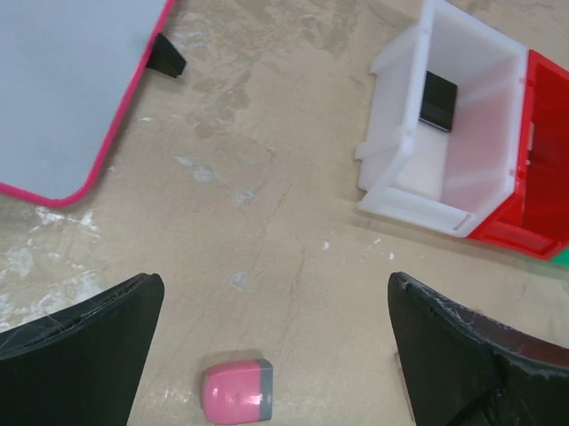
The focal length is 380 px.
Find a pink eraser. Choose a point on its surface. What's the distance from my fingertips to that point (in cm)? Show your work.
Where the fingertips would meet: at (272, 281), depth ~ 14.8 cm
Pink eraser: at (237, 395), depth ~ 28.6 cm
Ahead = object depth - fingertip depth = 28.6 - 14.8 = 13.8 cm
Right of the fingertips ~ -3.4 cm
Down from the fingertips ~ 10.9 cm
Total distance = sqrt(ahead**2 + right**2 + down**2) = sqrt(13.8**2 + (-3.4)**2 + 10.9**2) = 17.9 cm
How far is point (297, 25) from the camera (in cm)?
35.1
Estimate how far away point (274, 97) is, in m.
0.34
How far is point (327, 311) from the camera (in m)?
0.34
